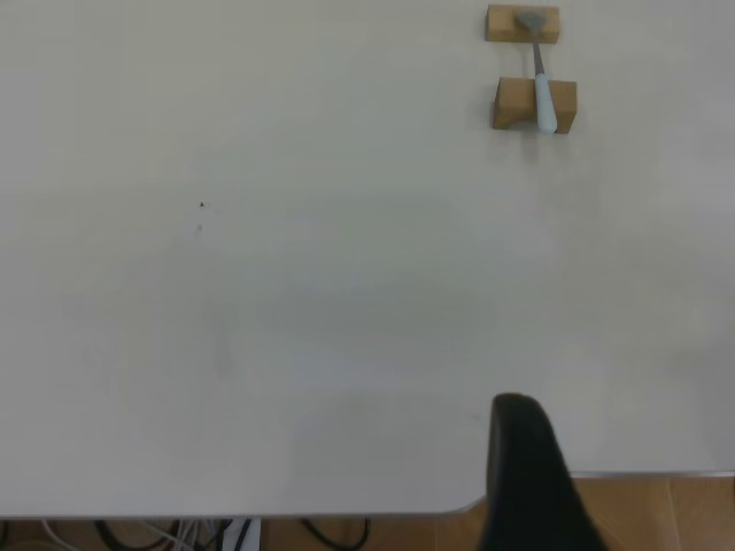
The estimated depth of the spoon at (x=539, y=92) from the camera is 0.55 m.
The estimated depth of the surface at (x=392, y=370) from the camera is 0.50 m.
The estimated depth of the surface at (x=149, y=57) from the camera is 0.62 m.
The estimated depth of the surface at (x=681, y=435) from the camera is 0.47 m.
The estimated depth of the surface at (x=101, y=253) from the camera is 0.54 m.
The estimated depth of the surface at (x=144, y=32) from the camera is 0.64 m.
